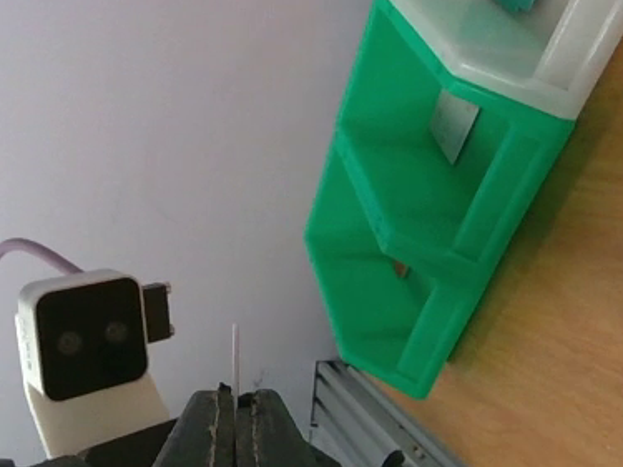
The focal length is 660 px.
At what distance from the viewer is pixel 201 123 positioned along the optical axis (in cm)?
69.2

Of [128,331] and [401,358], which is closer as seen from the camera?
[128,331]

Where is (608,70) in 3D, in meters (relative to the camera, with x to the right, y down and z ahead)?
(0.160, -0.089, 0.368)

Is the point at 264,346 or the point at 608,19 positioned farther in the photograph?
the point at 264,346

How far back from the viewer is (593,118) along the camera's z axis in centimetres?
37.8

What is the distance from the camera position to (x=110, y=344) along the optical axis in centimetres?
24.1

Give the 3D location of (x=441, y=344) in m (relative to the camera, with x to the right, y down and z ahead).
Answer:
(0.087, 0.076, 0.466)

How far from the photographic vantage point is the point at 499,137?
0.45 meters

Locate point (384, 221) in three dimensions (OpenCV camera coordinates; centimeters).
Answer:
(4.7, -0.8, 44.0)

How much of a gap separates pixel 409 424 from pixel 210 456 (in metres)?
0.53

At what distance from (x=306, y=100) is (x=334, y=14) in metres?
0.10

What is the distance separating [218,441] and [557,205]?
36.5 centimetres

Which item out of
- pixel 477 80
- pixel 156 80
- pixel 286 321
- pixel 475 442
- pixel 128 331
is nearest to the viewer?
pixel 128 331

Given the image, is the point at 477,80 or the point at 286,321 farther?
the point at 286,321

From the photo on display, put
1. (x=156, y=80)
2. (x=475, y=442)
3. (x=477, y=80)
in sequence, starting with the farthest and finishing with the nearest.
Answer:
(x=156, y=80)
(x=475, y=442)
(x=477, y=80)

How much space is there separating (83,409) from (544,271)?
0.29 m

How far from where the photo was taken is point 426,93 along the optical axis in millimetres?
519

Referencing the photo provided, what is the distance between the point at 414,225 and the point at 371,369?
0.412ft

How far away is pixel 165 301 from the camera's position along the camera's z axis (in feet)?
0.85

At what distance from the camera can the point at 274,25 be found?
2.288ft

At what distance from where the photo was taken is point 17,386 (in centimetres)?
66.3

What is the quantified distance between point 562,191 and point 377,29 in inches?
6.81

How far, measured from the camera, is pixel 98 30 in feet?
2.09
